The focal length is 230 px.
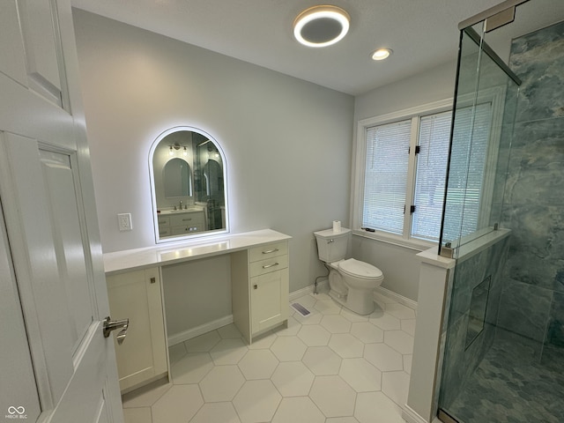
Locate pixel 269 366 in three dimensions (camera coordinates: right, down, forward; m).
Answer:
(-0.10, 1.20, 1.76)

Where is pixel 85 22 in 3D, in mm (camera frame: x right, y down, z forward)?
(-1251, -1201, 1440)

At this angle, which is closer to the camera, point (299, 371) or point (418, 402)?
point (418, 402)

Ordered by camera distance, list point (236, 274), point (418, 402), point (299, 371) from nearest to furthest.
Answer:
point (418, 402)
point (299, 371)
point (236, 274)

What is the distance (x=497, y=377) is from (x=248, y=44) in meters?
3.09

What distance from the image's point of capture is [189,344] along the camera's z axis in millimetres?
2000

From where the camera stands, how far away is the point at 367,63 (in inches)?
81.9

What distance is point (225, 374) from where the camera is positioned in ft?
5.57

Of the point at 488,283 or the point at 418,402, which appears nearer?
the point at 418,402

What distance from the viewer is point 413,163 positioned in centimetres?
247

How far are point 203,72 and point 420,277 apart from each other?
7.19 feet

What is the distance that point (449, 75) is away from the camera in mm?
2088

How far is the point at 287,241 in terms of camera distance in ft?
6.81

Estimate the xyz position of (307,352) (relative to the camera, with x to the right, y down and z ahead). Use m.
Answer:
(0.21, 1.18, 1.91)

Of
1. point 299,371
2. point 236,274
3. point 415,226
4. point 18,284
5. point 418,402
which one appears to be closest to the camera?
point 18,284

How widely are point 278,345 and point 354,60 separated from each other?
2.62 metres

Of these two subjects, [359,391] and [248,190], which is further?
[248,190]

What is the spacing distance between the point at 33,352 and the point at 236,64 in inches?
88.8

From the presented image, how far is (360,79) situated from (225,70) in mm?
1421

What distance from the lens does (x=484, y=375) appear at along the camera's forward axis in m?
1.63

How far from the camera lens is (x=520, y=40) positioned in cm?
181

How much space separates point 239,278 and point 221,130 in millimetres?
1330

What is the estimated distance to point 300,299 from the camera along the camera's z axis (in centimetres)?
271
